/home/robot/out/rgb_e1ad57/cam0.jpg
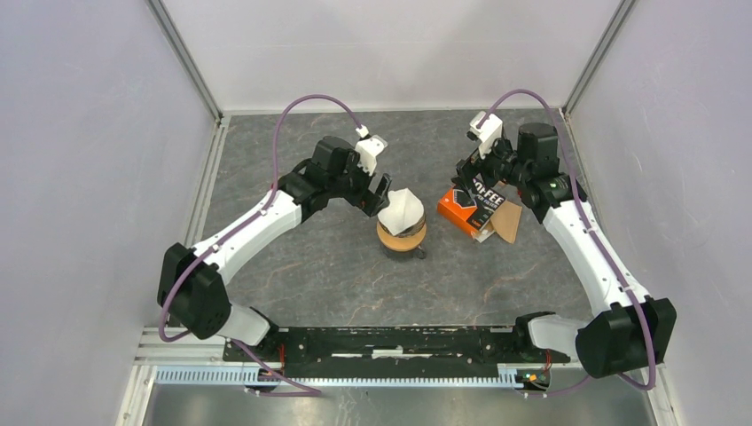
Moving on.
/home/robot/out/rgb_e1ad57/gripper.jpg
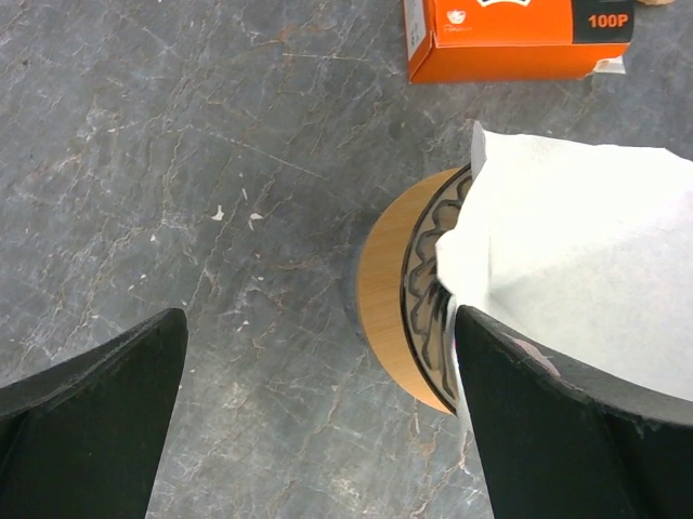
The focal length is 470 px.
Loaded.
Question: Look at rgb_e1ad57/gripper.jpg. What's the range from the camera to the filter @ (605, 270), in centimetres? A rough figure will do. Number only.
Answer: 15

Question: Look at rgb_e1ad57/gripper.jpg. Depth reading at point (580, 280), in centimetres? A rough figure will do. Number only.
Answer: 15

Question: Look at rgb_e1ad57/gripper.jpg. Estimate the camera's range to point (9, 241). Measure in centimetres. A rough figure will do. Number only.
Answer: 30

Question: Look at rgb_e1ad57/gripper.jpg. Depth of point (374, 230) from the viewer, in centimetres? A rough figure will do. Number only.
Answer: 22

